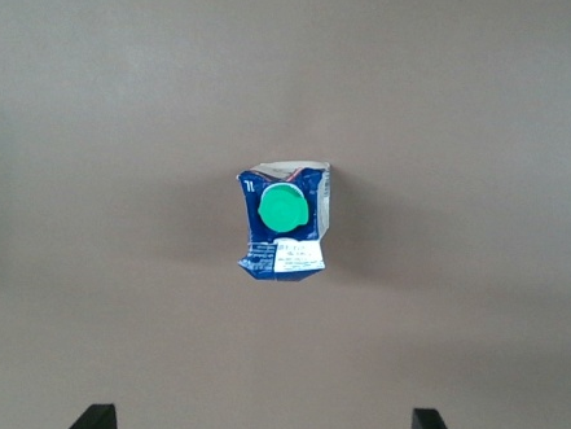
1. Work out which of the milk at (284, 220) and the spot at (435, 162) is closer to the camera.
The milk at (284, 220).
2. The spot at (482, 176) — depth?
52.1 centimetres.
3. The spot at (143, 362) and the milk at (284, 220): distance?
34.1 centimetres.
4. Where along the depth axis is the spot at (471, 344), counting from the camera?
54.3 centimetres.
5. The spot at (96, 370) — depth?
59.7 centimetres.
6. How far does the spot at (334, 274) lie from the point of view of this shot?
55.1 centimetres.
7. What's the straight distance from the spot at (482, 176) over to the spot at (96, 370)?
49.4 centimetres.
8. What is the direct line distance between the spot at (334, 274) and the spot at (435, 162)?
16.1 centimetres.
